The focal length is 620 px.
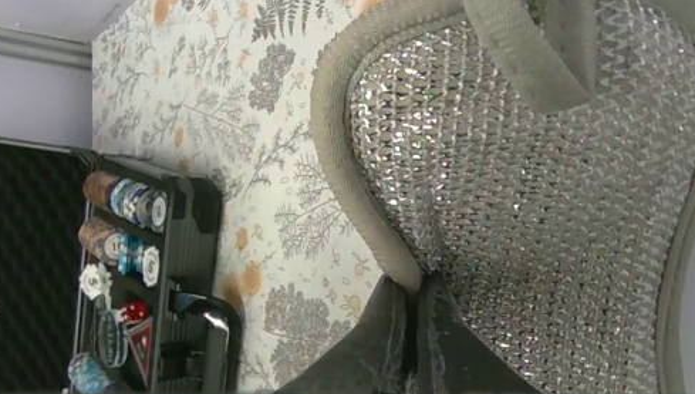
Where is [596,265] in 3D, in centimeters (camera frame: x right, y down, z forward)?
(5.9, 1.6, 14.1)

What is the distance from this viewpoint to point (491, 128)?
12.5cm

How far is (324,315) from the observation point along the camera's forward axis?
464 millimetres

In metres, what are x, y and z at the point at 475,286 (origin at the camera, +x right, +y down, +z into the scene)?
(0.030, 0.021, 0.139)

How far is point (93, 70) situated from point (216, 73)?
371 mm

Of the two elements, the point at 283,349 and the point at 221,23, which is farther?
the point at 221,23

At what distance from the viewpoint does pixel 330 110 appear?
124 mm

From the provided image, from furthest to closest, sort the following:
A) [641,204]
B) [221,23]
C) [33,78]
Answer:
[33,78], [221,23], [641,204]

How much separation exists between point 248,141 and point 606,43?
462 mm

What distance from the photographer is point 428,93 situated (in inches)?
4.79

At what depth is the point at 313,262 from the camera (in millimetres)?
480

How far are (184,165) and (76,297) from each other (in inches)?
8.70

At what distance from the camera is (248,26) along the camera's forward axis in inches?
22.63

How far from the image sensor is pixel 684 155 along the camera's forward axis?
13.4 cm

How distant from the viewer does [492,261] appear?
0.136 m

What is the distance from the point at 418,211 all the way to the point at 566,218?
35 millimetres

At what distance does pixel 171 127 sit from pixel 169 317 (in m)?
0.226

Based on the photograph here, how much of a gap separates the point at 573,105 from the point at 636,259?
4.6cm

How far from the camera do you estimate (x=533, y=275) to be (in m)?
0.139

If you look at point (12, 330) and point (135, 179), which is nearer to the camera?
point (135, 179)

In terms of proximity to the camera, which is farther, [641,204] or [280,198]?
[280,198]

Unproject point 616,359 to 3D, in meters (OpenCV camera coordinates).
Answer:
(0.069, 0.042, 0.151)

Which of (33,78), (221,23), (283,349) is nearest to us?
(283,349)
